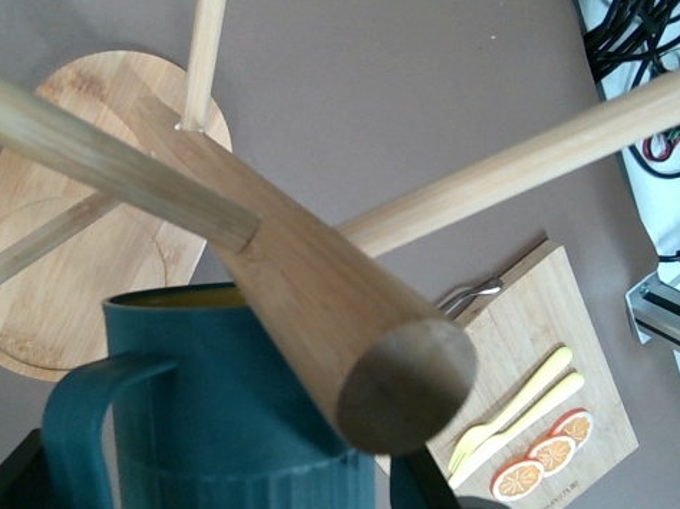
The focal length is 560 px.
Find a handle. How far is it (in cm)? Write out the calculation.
Pixel: (561, 357)
Edge pixels: (495, 424), (570, 349)
Apparent size = √((570 − 495)² + (424 − 349)²) = 106 px
Actual size ≈ 9.8 cm
Distance = focal length × actual size / apparent size = 560 × 9.8 / 106 = 51.8 cm
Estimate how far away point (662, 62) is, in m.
0.462
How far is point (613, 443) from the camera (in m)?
0.608
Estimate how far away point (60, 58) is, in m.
0.310
